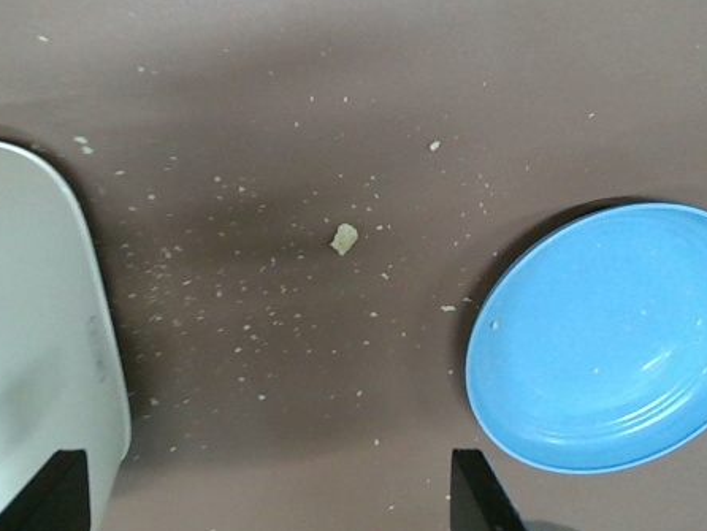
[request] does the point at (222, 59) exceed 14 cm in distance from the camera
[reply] Yes.
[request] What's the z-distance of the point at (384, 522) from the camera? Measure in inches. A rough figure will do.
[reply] 19
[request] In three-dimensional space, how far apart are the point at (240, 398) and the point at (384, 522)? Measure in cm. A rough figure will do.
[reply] 16
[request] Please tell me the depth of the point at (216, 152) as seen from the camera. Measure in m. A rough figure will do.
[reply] 0.34
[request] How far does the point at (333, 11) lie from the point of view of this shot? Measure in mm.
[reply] 312
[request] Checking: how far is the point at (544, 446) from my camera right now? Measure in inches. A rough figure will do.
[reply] 17
